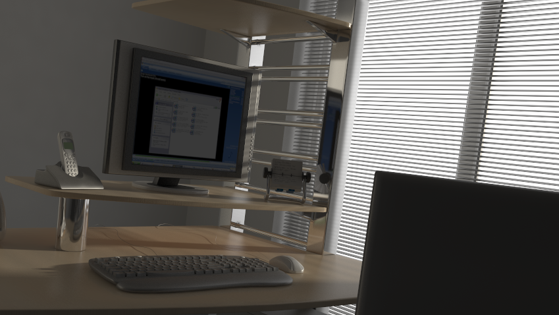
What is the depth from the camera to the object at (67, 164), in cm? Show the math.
Edges: (35, 182), (102, 183)
True span across the view ≈ 18.4 cm
Apparent span = √((102 - 35)² + (183 - 182)²) = 67 px
Focal length ≈ 580 px
Depth = focal length × true span / apparent span = 580 × 18.4 / 67 = 159.3 cm
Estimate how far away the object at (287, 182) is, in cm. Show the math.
Edges: (263, 176), (311, 176)
True span across the view ≈ 15.7 cm
Apparent span = 311 - 263 = 48 px
Depth = focal length × true span / apparent span = 580 × 15.7 / 48 = 189.7 cm
